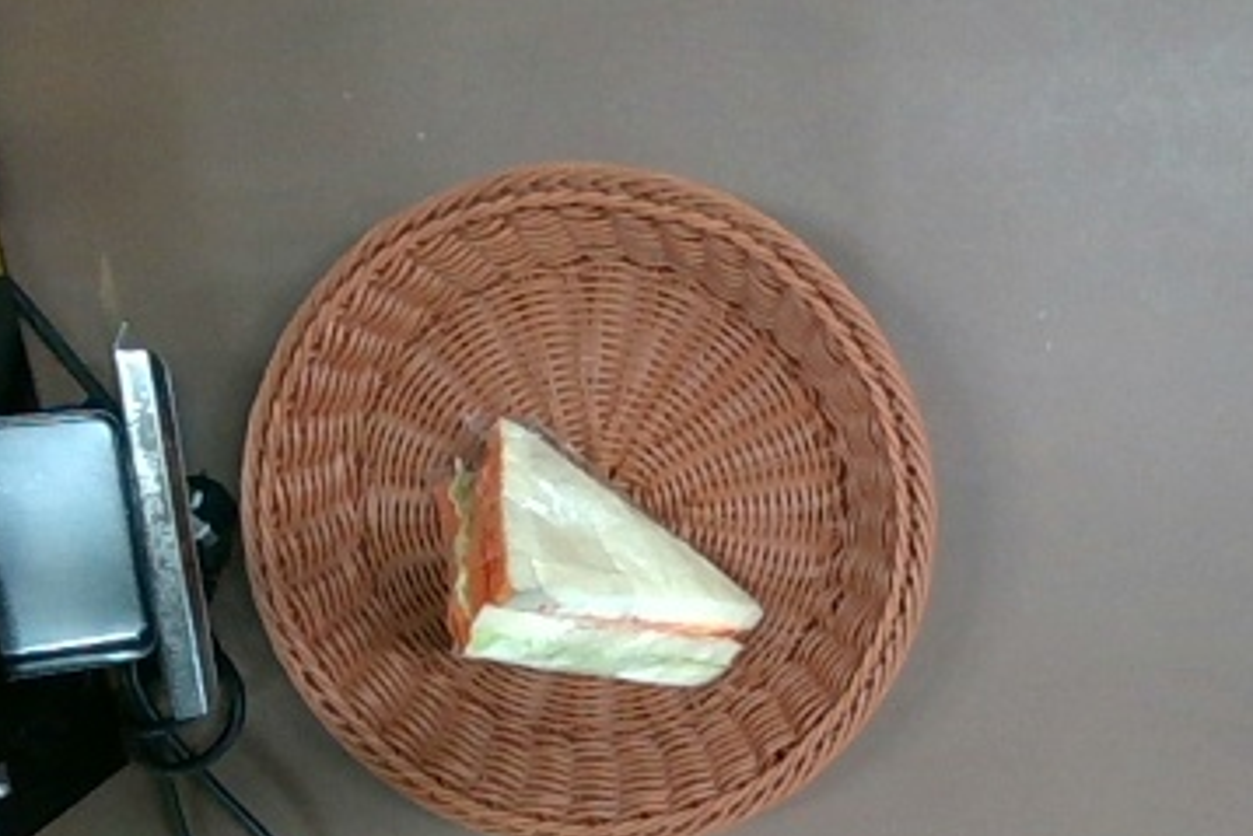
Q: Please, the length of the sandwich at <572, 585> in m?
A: It's 0.128 meters long.
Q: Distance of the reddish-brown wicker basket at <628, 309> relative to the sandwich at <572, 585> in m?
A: Best guess: 0.140 meters.
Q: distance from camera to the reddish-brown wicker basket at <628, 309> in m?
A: It's about 0.590 meters away.
